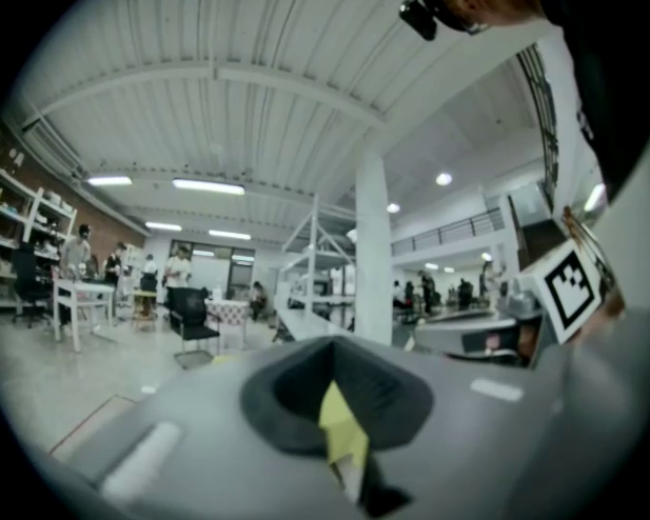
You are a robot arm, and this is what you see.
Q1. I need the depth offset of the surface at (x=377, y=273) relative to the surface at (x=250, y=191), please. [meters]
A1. -1.20 meters

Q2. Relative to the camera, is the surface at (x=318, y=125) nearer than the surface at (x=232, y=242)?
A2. yep

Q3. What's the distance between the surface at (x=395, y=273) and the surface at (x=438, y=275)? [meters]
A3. 2.24 meters

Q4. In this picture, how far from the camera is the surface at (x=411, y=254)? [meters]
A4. 7.18 meters

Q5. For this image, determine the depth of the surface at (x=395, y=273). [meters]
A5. 7.56 meters

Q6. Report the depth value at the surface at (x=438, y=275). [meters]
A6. 6.91 meters

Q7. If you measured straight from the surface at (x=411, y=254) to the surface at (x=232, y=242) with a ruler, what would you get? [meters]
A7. 7.72 meters

